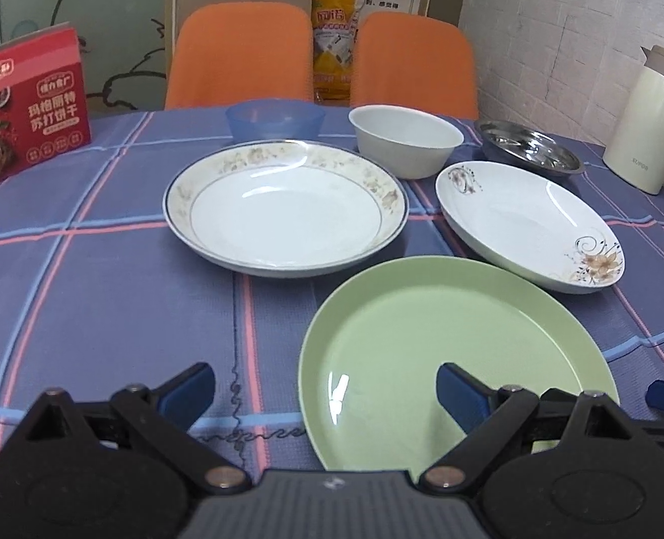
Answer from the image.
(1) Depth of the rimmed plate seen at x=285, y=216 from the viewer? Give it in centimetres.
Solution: 28.2 centimetres
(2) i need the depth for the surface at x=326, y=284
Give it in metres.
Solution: 0.234 metres
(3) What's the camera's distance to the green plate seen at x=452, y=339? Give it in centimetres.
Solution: 20.8 centimetres
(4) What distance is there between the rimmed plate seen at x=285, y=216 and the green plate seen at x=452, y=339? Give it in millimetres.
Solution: 152 millimetres
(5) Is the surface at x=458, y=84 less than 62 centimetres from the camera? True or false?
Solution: False
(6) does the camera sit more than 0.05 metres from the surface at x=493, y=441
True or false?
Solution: True
